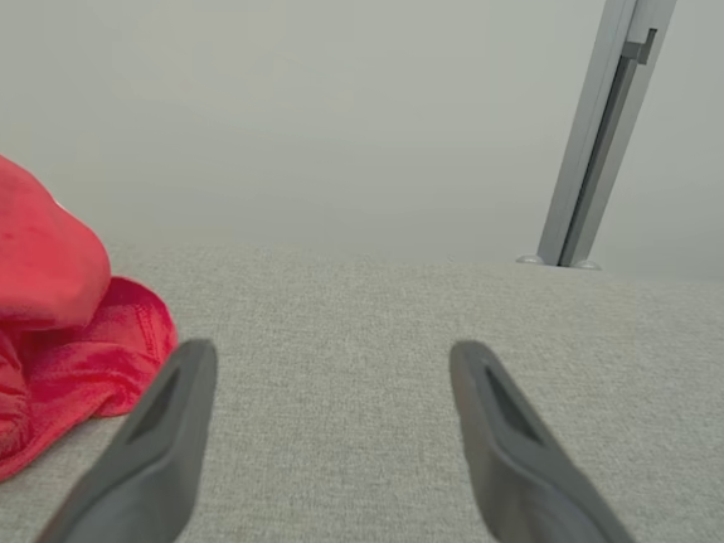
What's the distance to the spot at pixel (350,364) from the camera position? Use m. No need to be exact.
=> Maybe 0.30 meters.
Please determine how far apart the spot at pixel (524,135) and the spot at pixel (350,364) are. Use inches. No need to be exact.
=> Around 19 inches.
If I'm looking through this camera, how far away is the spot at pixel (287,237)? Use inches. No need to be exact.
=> 30 inches or so.
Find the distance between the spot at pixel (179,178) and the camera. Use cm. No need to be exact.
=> The spot at pixel (179,178) sits about 73 centimeters away.
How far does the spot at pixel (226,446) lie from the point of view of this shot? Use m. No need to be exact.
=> Roughly 0.25 meters from the viewpoint.
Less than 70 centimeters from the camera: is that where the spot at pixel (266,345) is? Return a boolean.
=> True
